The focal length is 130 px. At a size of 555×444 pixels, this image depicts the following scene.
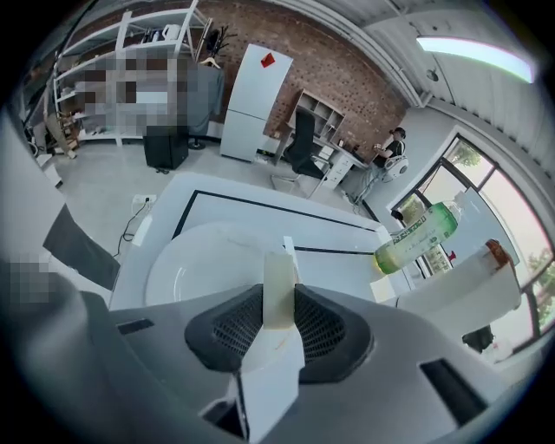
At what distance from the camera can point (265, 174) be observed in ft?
6.305

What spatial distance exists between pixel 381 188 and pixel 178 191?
134.37 inches

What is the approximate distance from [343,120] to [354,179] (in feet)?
3.993

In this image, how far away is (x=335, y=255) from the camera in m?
0.226

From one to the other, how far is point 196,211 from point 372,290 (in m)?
0.347

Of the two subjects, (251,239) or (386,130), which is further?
(386,130)

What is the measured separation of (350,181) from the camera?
263.3 centimetres

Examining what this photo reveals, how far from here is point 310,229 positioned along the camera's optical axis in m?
0.245

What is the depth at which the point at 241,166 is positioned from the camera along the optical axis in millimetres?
1816

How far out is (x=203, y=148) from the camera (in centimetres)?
175.4

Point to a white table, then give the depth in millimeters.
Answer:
(339,238), 264 millimeters

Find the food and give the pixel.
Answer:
(277, 267)

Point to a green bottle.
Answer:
(416,236)

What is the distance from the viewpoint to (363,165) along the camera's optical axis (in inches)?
87.22

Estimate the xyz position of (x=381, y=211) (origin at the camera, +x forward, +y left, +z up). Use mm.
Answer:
(2418, -2271, 247)

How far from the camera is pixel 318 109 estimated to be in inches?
70.53

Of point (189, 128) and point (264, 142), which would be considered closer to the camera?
point (189, 128)

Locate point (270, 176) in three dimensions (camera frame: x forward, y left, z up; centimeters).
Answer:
(193.9, 12.1, 70.5)

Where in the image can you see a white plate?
(187, 261)

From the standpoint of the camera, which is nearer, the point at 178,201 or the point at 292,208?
the point at 178,201

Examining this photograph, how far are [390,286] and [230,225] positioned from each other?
0.374 m
